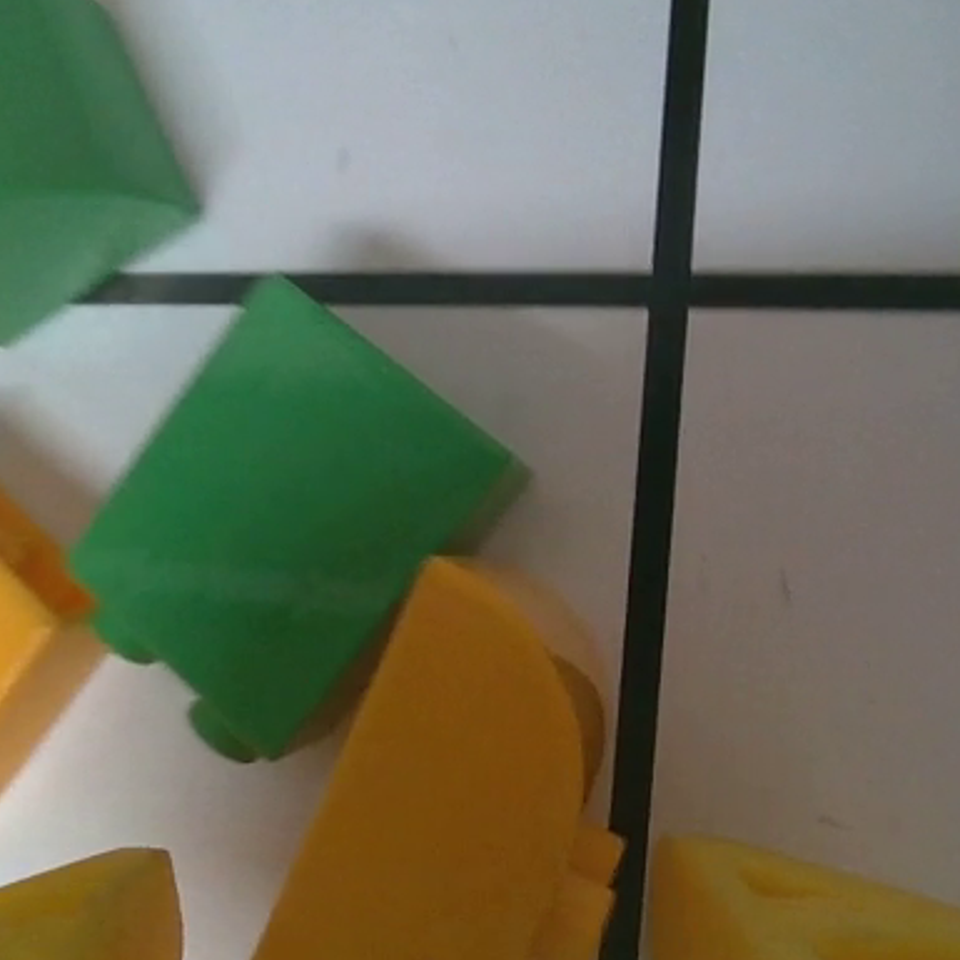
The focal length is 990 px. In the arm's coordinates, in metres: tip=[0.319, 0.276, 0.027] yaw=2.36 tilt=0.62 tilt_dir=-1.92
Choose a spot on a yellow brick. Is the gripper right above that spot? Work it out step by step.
Yellow brick: at (427, 771)
Where the gripper would land: (410, 897)
Offset right in the picture ≈ 0.006 m
Offset up in the picture ≈ 0.013 m
Picture right, in the arm's axes = (cos(yaw), sin(yaw)) = (cos(2.36), sin(2.36)) = (-0.710, 0.704)
Picture up, in the arm's axes = (-sin(yaw), cos(yaw)) = (-0.704, -0.710)
Move = offset right × picture right + offset up × picture up = 0.006 × (-0.710, 0.704) + 0.013 × (-0.704, -0.710) = (-0.013, -0.005) m
Goal = tip + move = (0.319, 0.276) + (-0.013, -0.005) = (0.306, 0.271) m
Length of the move = √((-0.013)² + (-0.005)²) = 0.014 m
Lined up (within 0.02 m)? 0.014 < 0.02, so yes
